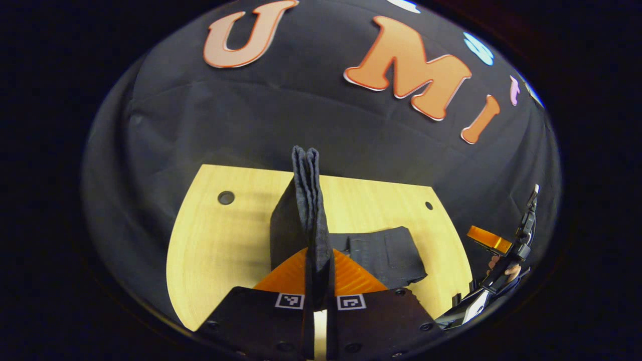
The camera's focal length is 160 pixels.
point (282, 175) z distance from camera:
598 mm
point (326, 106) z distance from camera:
390 mm
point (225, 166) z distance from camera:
548 mm
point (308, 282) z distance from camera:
87 mm
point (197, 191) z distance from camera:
444 mm
